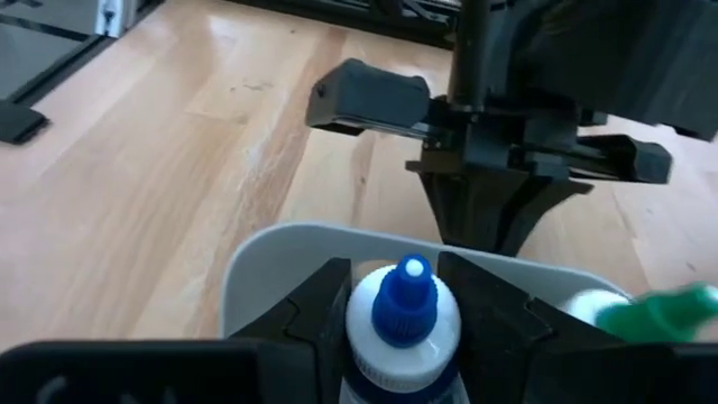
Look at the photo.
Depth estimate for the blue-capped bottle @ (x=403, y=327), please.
75 millimetres

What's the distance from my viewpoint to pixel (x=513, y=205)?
168 millimetres

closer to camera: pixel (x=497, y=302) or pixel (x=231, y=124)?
Pixel (x=497, y=302)

